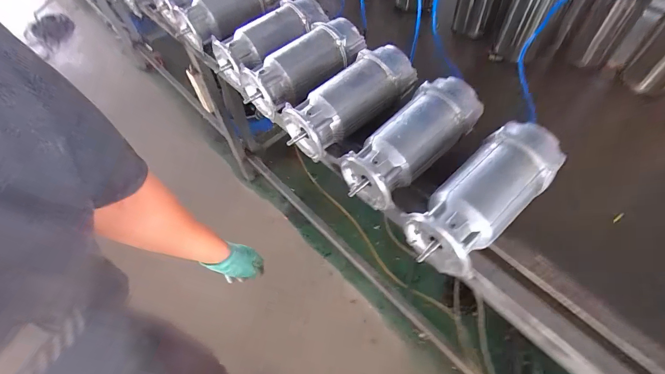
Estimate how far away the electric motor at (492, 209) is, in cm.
56.7
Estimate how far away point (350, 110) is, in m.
0.658
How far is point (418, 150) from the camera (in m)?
0.584
